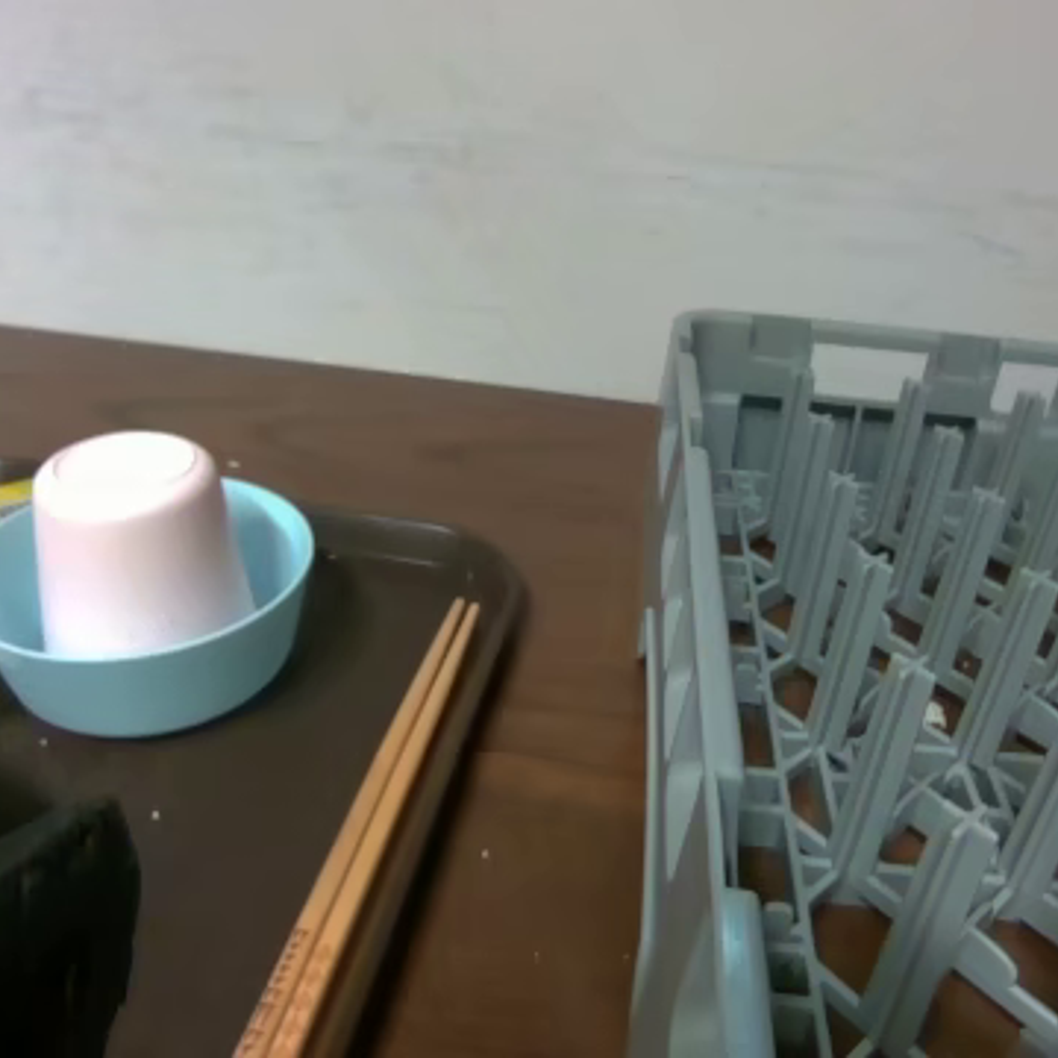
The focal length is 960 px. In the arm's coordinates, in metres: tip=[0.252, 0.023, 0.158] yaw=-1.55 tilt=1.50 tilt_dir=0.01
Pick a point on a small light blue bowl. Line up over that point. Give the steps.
Small light blue bowl: at (136, 695)
Going straight down, the gripper lands: below the picture
Gap right in the picture: about -0.139 m
Gap up in the picture: about 0.178 m
Picture right, in the arm's axes = (cos(yaw), sin(yaw)) = (cos(-1.55), sin(-1.55)) = (0.021, -1.000)
Picture up, in the arm's axes = (-sin(yaw), cos(yaw)) = (1.000, 0.021)
Move = gap right * picture right + gap up * picture up = -0.139 * (0.021, -1.000) + 0.178 * (1.000, 0.021) = (0.175, 0.143) m
Target = tip + move = (0.252, 0.023) + (0.175, 0.143) = (0.427, 0.166) m
Length of the move = sqrt(0.175^2 + 0.143^2) = 0.226 m
Already lined up (within 0.02 m)? 0.226 >= 0.02, so no
